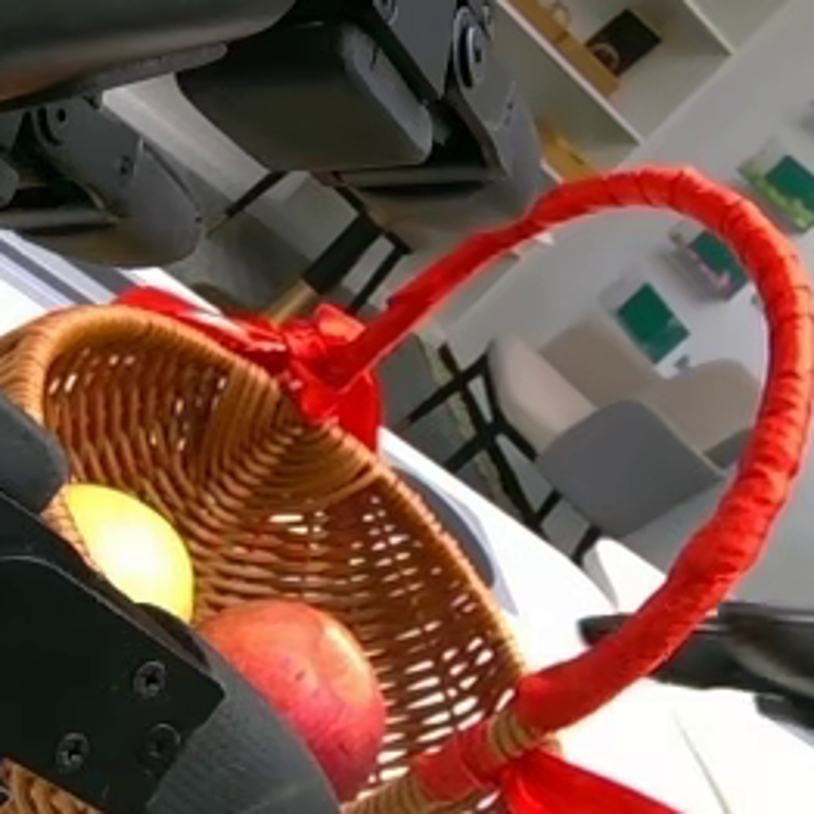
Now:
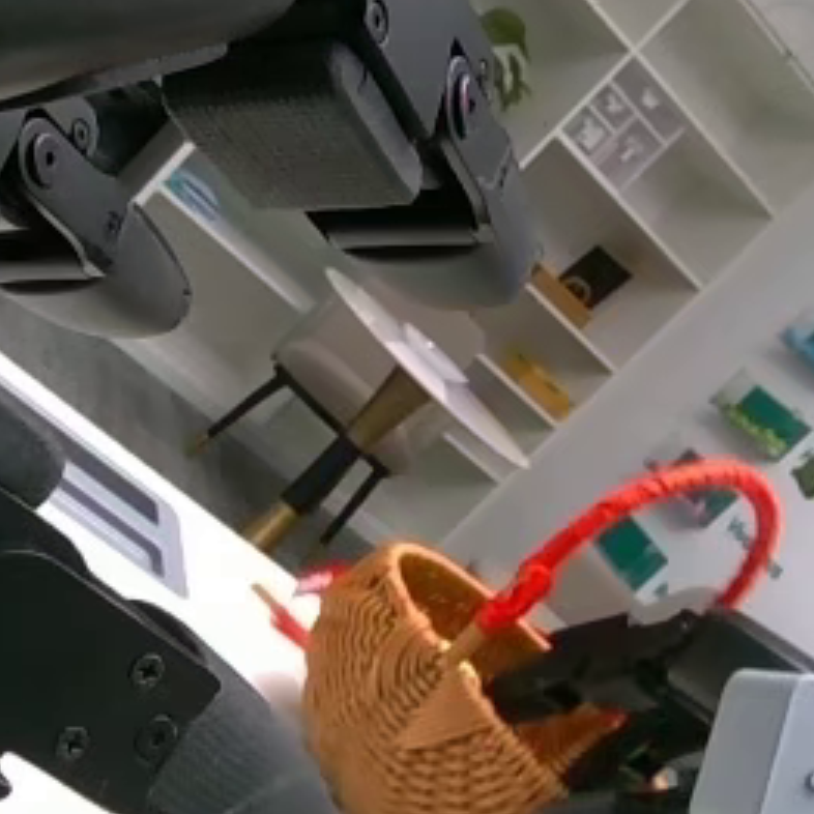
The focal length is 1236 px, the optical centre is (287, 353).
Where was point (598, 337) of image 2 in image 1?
[624, 106]
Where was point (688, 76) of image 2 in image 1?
out of view
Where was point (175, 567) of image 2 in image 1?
hidden
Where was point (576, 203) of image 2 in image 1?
out of view
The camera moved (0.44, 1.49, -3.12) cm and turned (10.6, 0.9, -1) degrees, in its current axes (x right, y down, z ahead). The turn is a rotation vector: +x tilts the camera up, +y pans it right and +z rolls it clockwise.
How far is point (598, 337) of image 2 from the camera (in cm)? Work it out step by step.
In image 1: (624, 106)
Lens distortion: small
Without the rotation = (624, 106) rotated by (-10.6, -0.9, 1) degrees = (599, 344)
Shift in y = 344 - 337 = 7 px, too small to triangulate
Depth: about 418.7 cm
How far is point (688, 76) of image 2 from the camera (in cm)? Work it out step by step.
In image 1: out of view, so can't triangulate
Depth: about 390.8 cm
